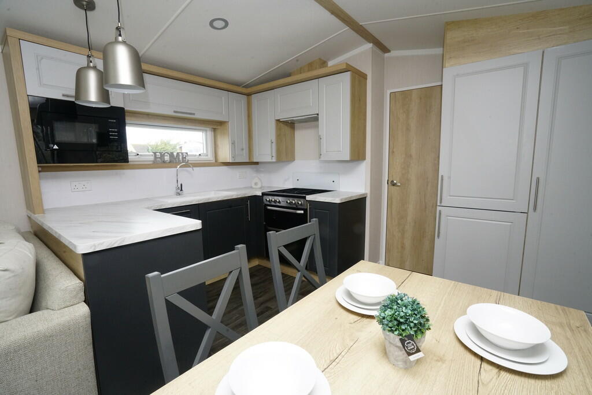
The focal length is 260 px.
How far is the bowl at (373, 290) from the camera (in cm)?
89.0
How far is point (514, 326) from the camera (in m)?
0.684
